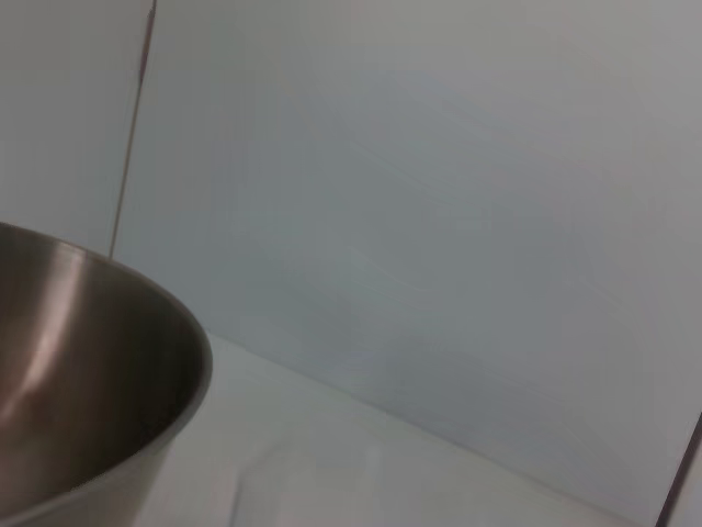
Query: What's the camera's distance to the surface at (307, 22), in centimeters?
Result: Depth: 41.6cm.
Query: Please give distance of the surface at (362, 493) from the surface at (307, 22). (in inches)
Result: Estimated: 11.0in.
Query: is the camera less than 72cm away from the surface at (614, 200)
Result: yes
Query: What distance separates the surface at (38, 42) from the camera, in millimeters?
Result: 524mm.
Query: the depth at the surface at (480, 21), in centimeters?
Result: It's roughly 36.8cm from the lens.
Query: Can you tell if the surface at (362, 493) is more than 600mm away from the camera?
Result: no
